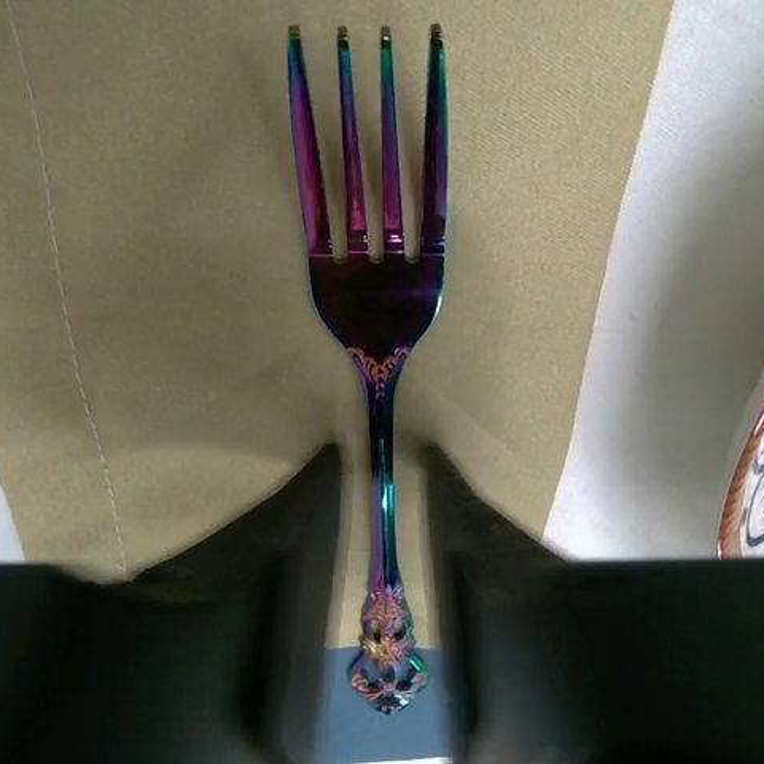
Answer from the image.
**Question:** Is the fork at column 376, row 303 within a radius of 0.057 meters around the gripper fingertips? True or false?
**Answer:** true

